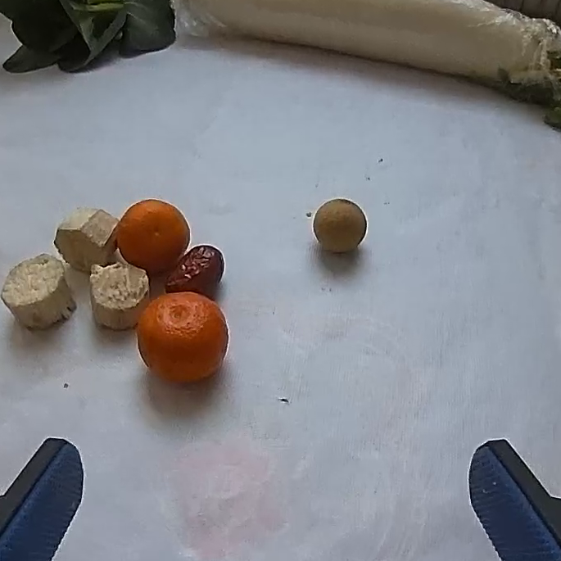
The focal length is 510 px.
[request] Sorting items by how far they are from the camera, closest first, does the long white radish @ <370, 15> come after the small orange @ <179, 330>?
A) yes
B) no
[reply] A
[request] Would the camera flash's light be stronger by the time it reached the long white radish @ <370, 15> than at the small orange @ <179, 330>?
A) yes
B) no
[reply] B
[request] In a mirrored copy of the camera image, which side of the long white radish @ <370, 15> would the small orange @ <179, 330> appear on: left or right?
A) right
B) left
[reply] A
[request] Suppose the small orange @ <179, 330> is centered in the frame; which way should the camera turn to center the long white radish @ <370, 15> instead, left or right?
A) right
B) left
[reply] A
